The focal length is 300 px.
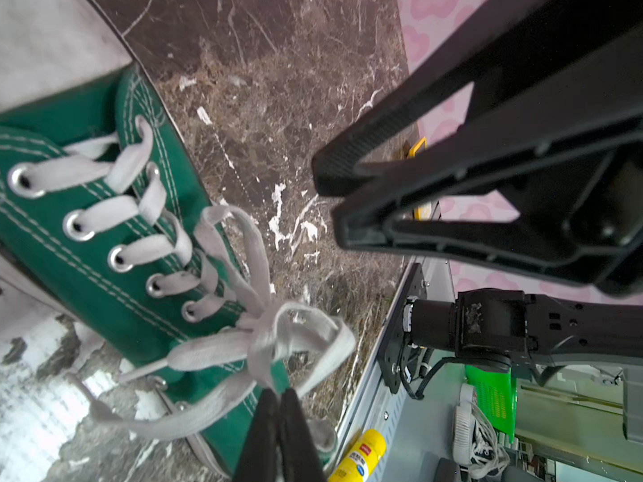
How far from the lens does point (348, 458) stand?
30.5 centimetres

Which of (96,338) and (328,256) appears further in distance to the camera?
(328,256)

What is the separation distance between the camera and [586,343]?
1.116 feet

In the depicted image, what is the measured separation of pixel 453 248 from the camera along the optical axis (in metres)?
0.097

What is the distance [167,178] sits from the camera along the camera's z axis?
0.408 feet

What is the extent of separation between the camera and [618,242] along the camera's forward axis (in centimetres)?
9.0

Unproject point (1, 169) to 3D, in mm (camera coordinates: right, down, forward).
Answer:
(-90, -19, 71)

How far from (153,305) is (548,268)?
0.134 metres

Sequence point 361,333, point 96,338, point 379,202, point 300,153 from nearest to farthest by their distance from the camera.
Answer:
point 379,202
point 96,338
point 300,153
point 361,333

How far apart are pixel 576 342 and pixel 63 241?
428 millimetres

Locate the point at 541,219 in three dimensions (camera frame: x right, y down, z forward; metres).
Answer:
(0.064, -0.006, 0.101)

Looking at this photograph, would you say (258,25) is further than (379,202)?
Yes

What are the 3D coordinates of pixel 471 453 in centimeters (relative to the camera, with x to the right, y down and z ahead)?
(30.5, 41.6, 69.3)

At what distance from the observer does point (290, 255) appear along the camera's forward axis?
0.249m

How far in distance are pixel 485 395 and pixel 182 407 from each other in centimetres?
92.7

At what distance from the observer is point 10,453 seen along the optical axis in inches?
3.84

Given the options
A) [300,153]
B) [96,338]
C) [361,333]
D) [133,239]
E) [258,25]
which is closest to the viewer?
[133,239]

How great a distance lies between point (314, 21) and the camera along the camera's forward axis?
286 mm

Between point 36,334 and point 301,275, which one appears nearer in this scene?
point 36,334

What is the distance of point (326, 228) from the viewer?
0.981 feet

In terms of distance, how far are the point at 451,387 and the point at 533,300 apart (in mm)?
426

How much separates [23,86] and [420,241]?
4.88 inches

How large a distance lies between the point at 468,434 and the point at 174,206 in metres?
0.771
